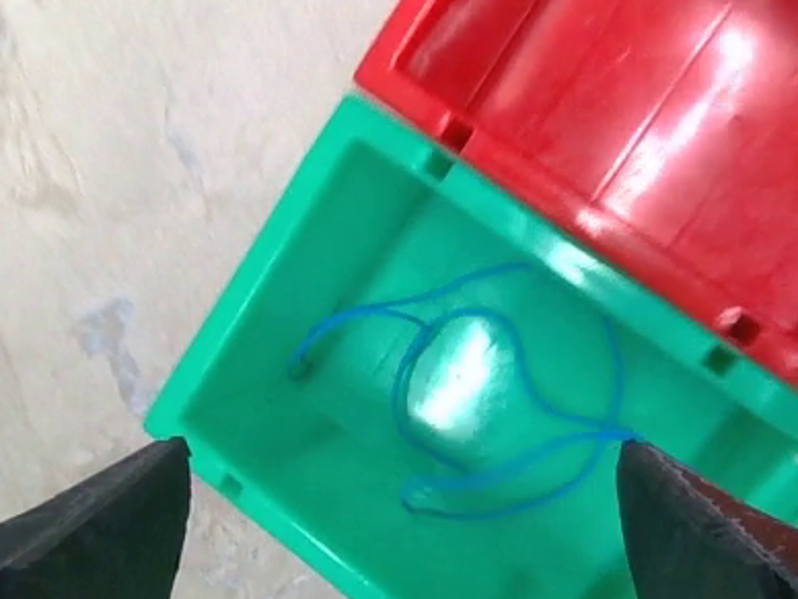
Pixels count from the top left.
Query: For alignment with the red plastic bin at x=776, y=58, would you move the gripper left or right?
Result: Confirmed: right.
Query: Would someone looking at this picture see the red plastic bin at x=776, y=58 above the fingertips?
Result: Yes.
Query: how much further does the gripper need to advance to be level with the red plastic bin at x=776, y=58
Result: Approx. 6.3 in.
